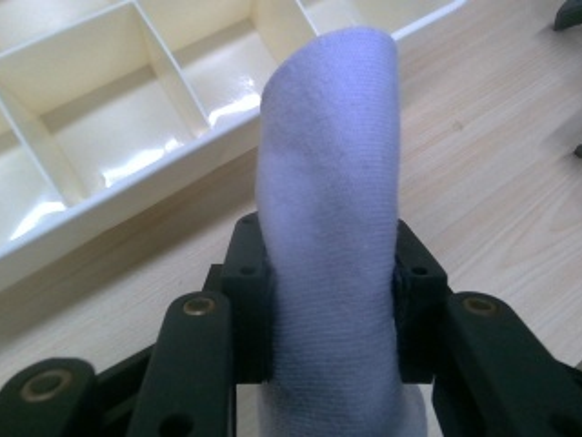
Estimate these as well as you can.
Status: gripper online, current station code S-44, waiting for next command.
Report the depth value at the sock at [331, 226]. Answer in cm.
around 8.1 cm

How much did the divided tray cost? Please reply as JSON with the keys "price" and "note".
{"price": null, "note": "The photo doesn't show what the tray cost, so I can't tell."}

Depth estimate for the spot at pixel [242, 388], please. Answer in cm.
around 18.6 cm

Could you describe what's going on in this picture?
A black gripper is holding a rolled or folded piece of pale lavender fabric, possibly a sock, above a light wood-grain surface. Behind it is a shiny cream-coloured tray divided into compartments, and the ones in view look empty. Small parts of dark objects show at the right edge.

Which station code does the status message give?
S-44

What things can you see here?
I can see a pale lavender piece of fabric, a black gripper, a cream divided tray, a light wood-grain surface and bits of dark objects at the right edge.

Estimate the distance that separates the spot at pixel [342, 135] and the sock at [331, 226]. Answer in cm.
around 1.8 cm

